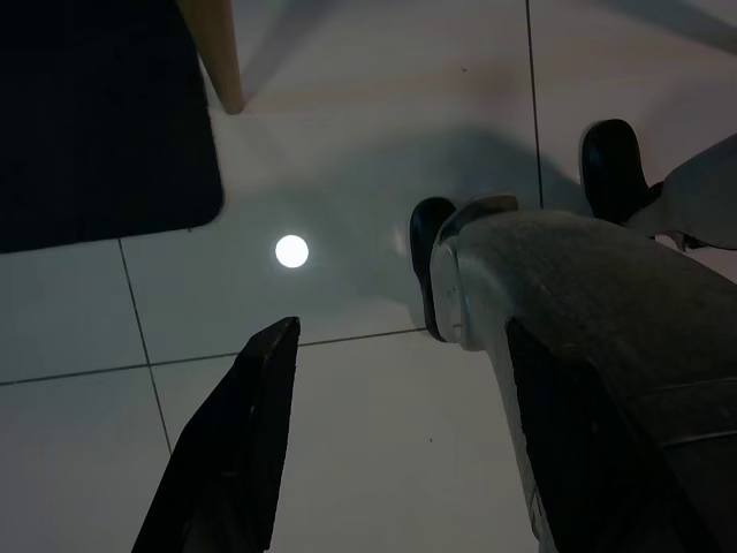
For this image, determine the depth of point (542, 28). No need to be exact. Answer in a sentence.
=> The estimated depth of point (542, 28) from the camera is 56 cm.
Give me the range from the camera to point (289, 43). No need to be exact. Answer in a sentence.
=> The camera's distance to point (289, 43) comes out to 55 cm.
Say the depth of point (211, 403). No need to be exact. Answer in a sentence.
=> Point (211, 403) sits 8 cm from the camera.
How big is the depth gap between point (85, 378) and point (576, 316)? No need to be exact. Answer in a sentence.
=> The additional distance from the camera to point (85, 378), beyond point (576, 316), is 49 cm.
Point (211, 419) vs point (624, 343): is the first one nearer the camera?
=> yes
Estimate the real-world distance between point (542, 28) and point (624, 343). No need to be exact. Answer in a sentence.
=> Point (624, 343) lies at a distance from point (542, 28) of about 57 cm.
